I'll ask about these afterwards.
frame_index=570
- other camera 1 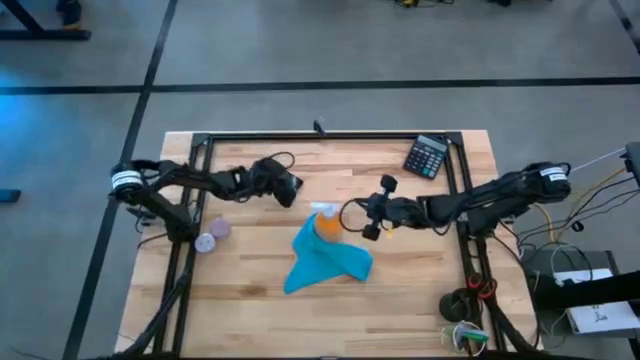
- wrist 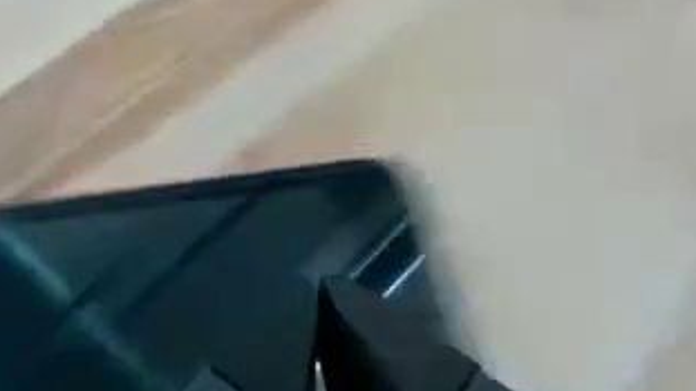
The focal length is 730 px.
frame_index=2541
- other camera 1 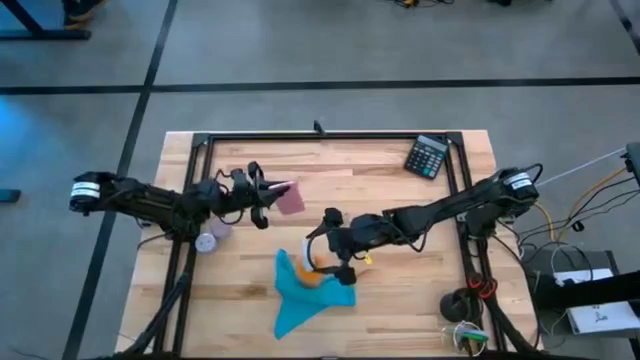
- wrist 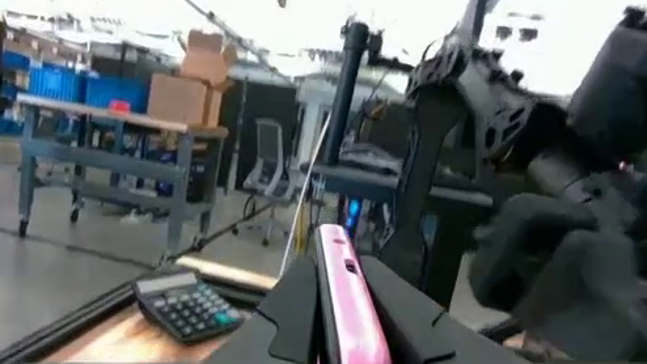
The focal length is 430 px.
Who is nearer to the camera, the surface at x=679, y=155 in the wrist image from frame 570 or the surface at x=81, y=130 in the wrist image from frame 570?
surface at x=81, y=130 in the wrist image from frame 570
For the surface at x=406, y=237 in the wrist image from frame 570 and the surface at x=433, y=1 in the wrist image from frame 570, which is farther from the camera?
surface at x=433, y=1 in the wrist image from frame 570
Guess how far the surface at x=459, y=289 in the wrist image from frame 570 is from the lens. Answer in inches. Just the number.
6.8
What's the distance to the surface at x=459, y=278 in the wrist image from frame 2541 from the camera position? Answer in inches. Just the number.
42.5
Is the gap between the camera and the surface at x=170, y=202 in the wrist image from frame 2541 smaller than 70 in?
no
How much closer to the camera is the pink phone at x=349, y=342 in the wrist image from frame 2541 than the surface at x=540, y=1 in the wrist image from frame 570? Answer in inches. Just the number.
6.1
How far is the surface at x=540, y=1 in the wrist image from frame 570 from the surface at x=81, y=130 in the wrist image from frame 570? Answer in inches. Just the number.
5.5
